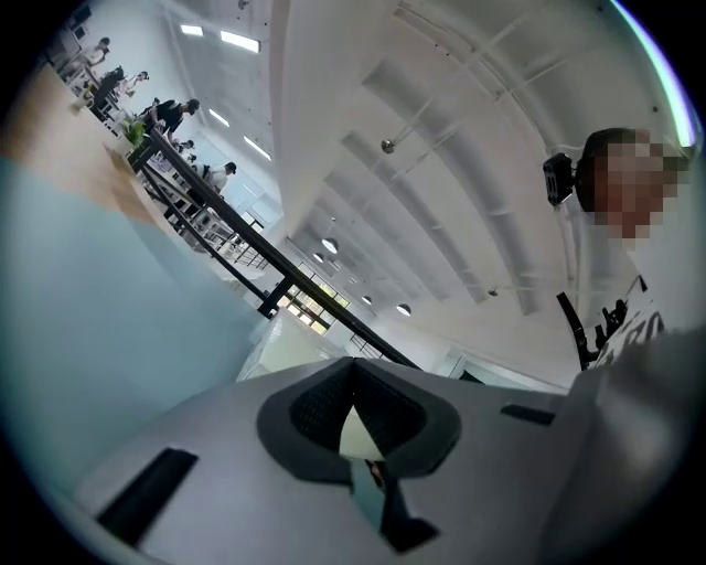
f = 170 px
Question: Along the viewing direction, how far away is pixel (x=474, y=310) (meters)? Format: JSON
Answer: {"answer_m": 4.40}

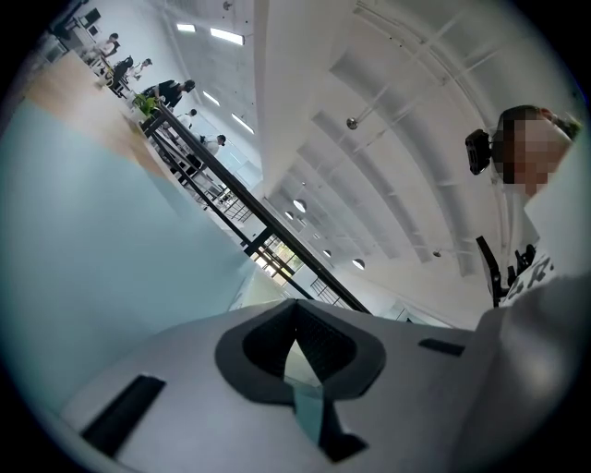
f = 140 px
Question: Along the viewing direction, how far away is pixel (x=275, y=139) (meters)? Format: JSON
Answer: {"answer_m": 3.03}

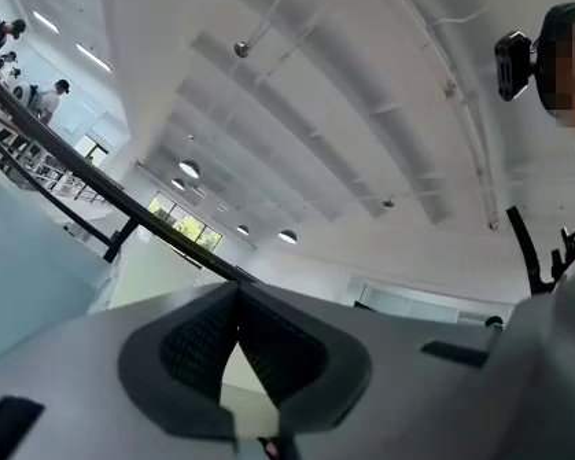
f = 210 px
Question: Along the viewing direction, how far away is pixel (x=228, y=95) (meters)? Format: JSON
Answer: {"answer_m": 3.28}

